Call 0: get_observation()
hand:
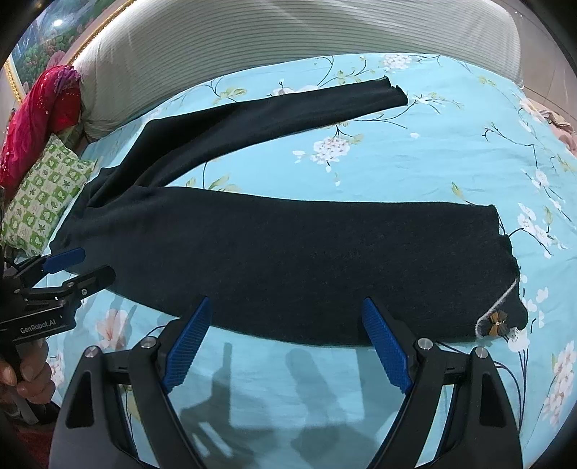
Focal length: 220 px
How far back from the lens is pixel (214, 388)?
13.9 centimeters

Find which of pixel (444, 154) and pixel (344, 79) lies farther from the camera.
pixel (344, 79)

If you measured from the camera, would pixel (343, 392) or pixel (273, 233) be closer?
pixel (343, 392)

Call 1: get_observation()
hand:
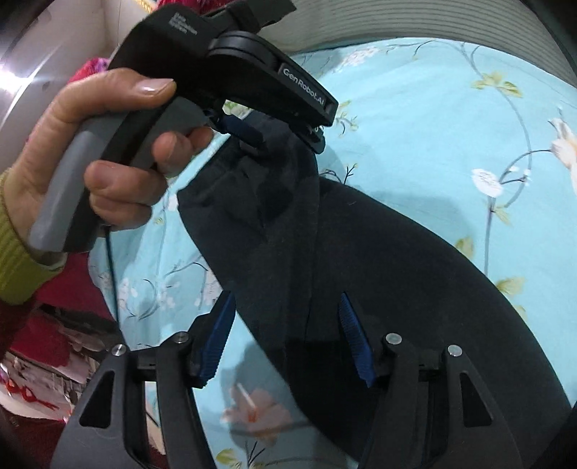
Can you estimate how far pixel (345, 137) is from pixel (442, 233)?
16.4 centimeters

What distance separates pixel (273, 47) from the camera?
8.4 centimeters

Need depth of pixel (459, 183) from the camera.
15.1 centimeters

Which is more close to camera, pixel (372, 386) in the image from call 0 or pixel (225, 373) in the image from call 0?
pixel (372, 386) in the image from call 0

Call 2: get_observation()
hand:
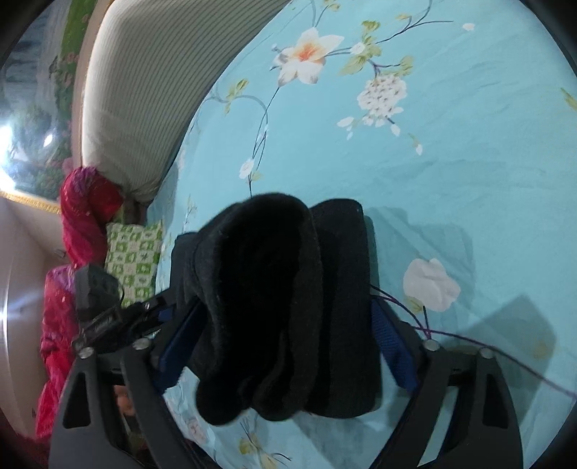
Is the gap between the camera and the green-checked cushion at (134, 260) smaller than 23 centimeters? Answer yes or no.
no

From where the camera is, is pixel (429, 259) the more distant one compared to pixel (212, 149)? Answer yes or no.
no

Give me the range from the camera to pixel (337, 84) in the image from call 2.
17.6 centimeters

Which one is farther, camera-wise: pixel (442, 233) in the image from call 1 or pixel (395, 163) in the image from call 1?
pixel (395, 163) in the image from call 1

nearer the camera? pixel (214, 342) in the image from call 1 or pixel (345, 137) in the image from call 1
pixel (214, 342) in the image from call 1

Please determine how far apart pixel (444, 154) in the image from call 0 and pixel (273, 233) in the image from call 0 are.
22.9 centimeters

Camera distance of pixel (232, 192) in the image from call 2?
28.5 centimeters

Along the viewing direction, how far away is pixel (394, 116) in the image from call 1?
21.5 centimeters

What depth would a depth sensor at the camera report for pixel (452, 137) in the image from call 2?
9.1 centimeters

